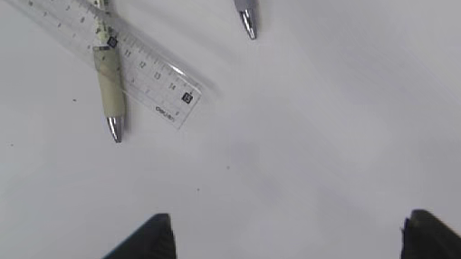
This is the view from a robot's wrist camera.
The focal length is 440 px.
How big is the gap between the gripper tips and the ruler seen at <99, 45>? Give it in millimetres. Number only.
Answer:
175
